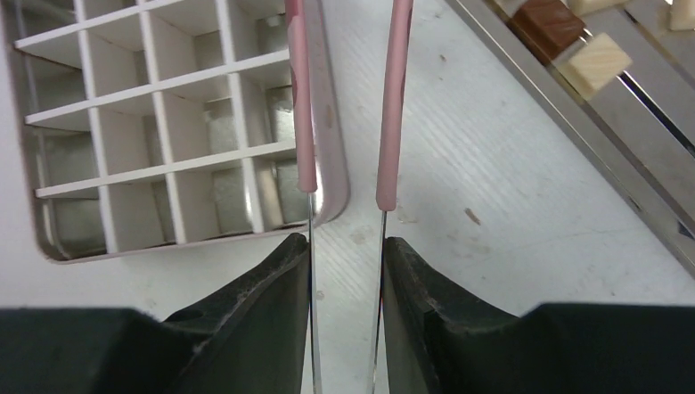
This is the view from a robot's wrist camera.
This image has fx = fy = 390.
what is distance of the surface at 437,199 to the camera
(in metres) Digits only.
0.238
What depth would a depth sensor at the camera report for the surface at 55,22? (in metres) Digits only.
0.254
how far away is the surface at 323,66 from the camera in this shot
(in metres) Digits only.
0.238
Give me the depth of the surface at 271,242. (in metres) Digits only.
0.261
What's the z-distance of the surface at 627,80 from the camera? (in metres) Digits only.
0.213
I want to know how far the surface at 342,101 is from the camera. (in metres) Digits only.
0.247
